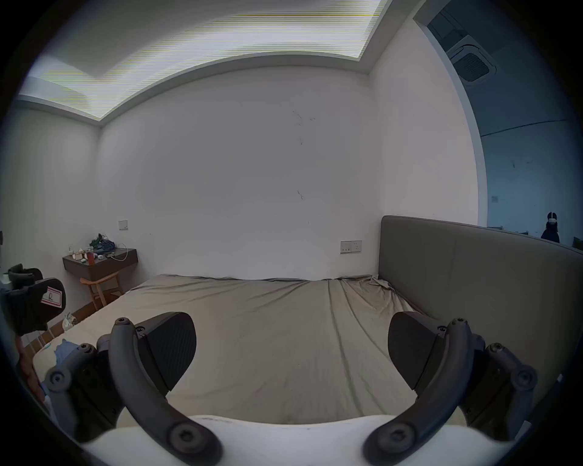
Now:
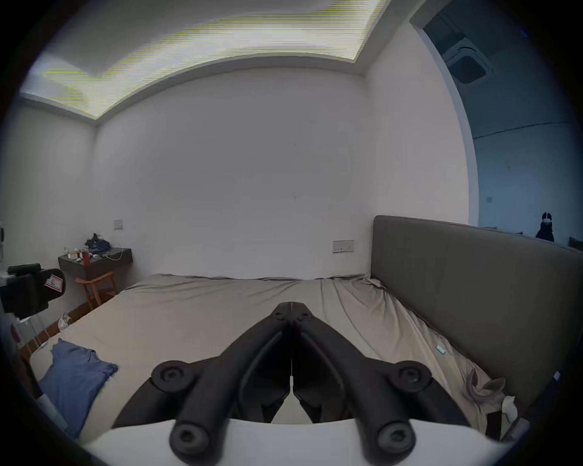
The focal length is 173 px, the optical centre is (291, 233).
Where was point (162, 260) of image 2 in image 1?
[168, 261]
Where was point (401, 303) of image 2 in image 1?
[409, 305]
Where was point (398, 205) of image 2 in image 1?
[406, 205]
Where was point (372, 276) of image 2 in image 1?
[379, 276]
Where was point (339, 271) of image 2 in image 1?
[346, 272]
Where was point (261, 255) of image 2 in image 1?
[268, 256]
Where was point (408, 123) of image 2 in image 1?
[416, 122]
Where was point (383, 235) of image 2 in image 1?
[391, 235]
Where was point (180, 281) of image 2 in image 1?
[186, 282]
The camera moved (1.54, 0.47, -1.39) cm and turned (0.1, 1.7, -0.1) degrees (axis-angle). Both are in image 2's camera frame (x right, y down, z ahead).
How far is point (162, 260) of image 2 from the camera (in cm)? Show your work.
In image 1: (168, 261)
Lens distortion: too large to triangulate
Depth by eye ≈ 127.2 cm
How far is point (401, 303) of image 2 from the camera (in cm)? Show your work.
In image 1: (409, 305)
Lens distortion: too large to triangulate
Depth by eye ≈ 85.6 cm
